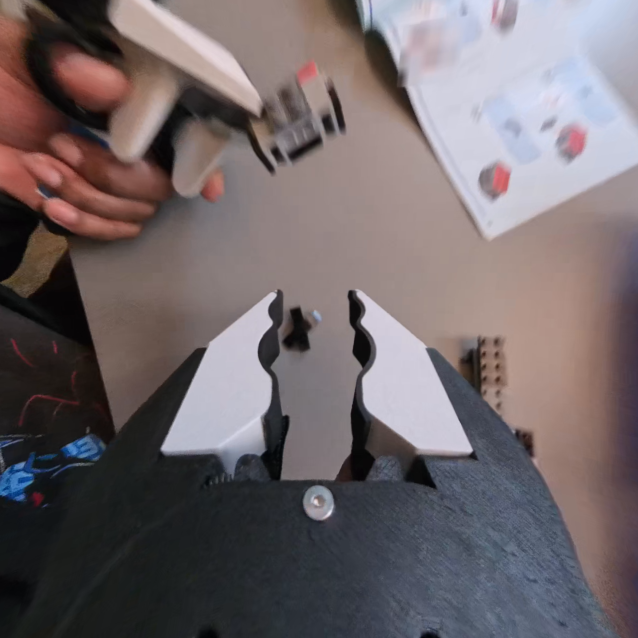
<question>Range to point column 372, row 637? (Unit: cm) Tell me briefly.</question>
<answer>Depth: 3.7cm.</answer>
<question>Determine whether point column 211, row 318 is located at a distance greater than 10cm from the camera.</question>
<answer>Yes.</answer>
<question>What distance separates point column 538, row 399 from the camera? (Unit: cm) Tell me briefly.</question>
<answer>About 18.3cm.</answer>
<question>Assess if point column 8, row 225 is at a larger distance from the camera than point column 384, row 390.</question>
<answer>Yes.</answer>
